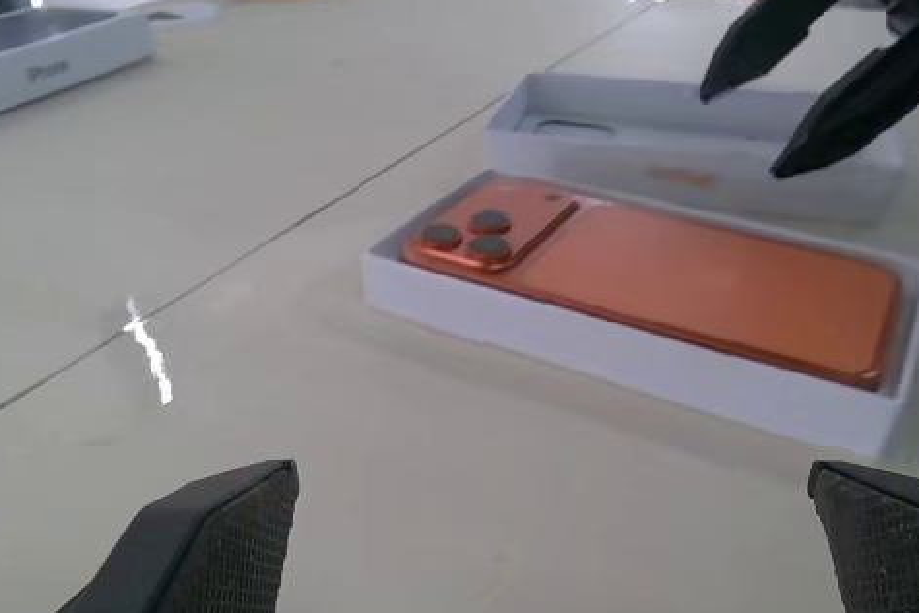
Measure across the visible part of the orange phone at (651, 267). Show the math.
Physical size ≈ 15.8 cm
Edges: (445, 213), (893, 332)
Size in pixels = sqrt((893 - 445)^2 + (332 - 213)^2) = 464 px
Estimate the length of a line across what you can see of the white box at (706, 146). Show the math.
Physical size ≈ 18.7 cm
Edges: (489, 126), (903, 165)
Size in pixels = sqrt((903 - 489)^2 + (165 - 126)^2) = 416 px
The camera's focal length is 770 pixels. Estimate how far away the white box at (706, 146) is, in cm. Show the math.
Depth = focal length * physical size / size in pixels = 770 * 18.7 / 416 = 34.6 cm
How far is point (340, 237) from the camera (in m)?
0.32
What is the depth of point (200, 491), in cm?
8.3
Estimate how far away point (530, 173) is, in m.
0.36
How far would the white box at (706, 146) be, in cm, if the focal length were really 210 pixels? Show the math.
Depth = focal length * physical size / size in pixels = 210 * 18.7 / 416 = 9.4 cm
